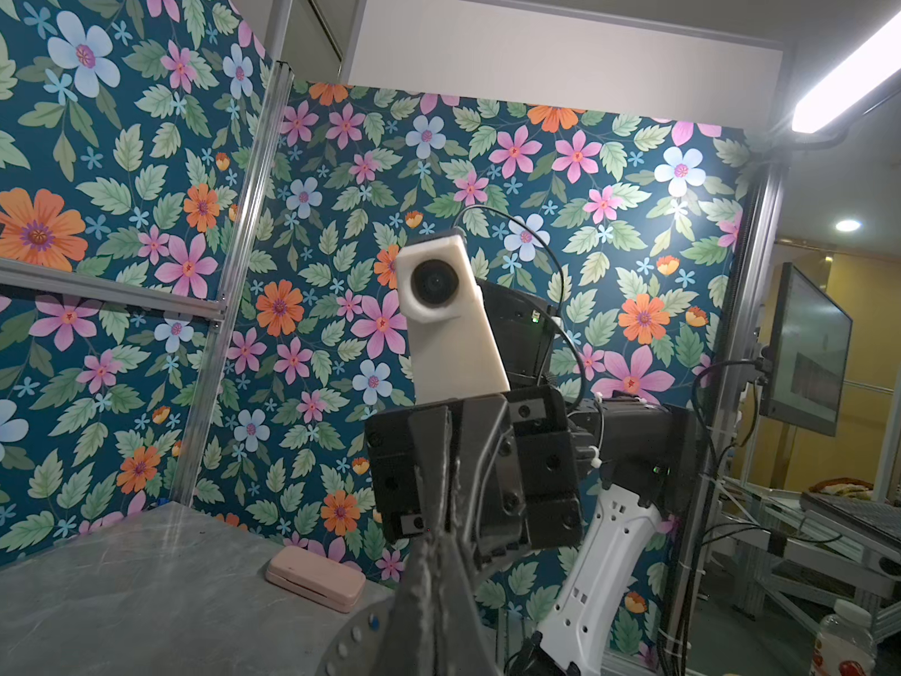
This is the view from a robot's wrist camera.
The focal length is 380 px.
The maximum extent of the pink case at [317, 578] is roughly 0.166 m.
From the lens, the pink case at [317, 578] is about 0.638 m away.
